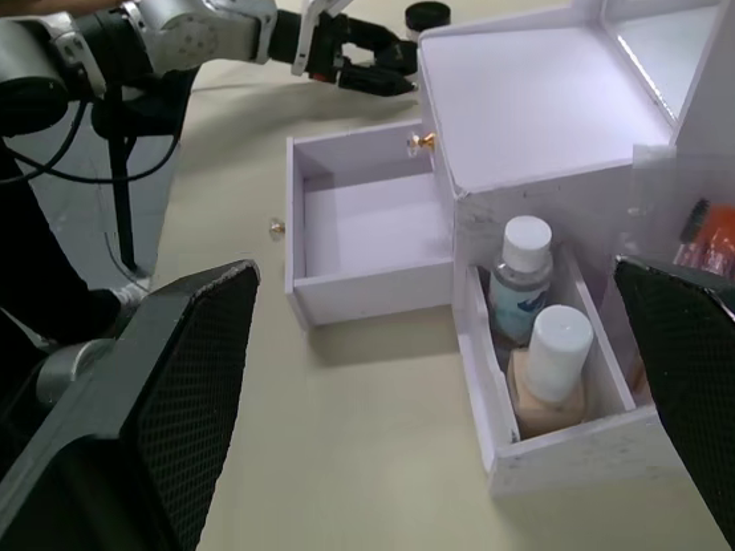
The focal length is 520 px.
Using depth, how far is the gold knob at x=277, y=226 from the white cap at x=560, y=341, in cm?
23.3 cm.
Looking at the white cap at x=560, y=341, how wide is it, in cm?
2.2 cm.
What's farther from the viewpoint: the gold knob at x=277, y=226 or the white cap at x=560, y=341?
The gold knob.
